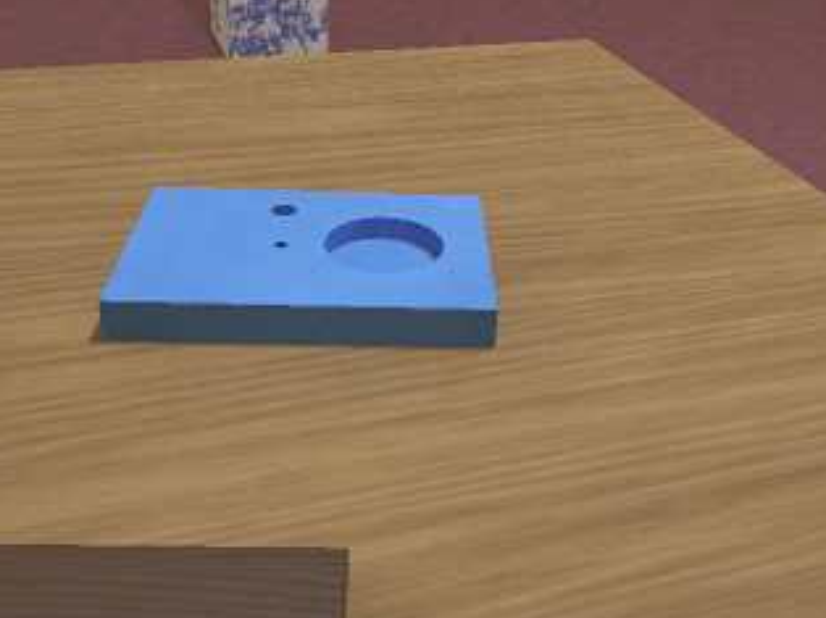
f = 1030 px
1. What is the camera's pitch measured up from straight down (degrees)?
59
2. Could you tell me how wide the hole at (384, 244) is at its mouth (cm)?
4
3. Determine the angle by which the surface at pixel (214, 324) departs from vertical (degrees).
0
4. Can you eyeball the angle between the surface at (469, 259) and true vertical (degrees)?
90
